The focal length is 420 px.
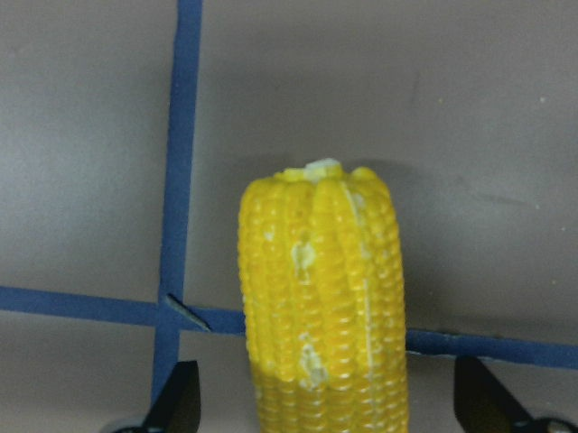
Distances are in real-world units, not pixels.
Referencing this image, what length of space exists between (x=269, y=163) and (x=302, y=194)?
0.044 metres

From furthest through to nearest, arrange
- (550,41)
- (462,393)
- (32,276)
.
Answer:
(32,276)
(550,41)
(462,393)

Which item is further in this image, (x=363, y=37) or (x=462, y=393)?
(x=363, y=37)

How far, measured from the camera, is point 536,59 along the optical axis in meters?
0.159

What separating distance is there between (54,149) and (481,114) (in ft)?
0.561

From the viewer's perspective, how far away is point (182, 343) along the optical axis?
0.598 ft

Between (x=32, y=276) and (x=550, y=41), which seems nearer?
(x=550, y=41)

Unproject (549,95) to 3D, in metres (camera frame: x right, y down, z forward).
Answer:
(0.097, -0.047, 0.162)

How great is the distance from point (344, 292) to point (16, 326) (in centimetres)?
15.1

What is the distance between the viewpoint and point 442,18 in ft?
0.516

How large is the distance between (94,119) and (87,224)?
43mm

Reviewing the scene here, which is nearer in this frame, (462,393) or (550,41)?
(462,393)

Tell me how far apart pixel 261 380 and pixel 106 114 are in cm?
11.8

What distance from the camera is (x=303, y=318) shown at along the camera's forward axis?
0.426ft

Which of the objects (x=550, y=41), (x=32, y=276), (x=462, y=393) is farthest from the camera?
(x=32, y=276)

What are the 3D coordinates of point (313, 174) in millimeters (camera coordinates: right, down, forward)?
(6, -14, 135)

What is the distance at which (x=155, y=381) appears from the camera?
0.610 ft

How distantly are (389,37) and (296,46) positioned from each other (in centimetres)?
3.5

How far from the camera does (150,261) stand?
17.8 cm

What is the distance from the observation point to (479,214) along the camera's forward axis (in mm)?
171

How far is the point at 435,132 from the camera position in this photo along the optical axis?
0.543 ft

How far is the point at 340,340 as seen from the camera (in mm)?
130

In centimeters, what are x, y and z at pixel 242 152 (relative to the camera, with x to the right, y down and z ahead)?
(-2.2, -2.6, 16.9)
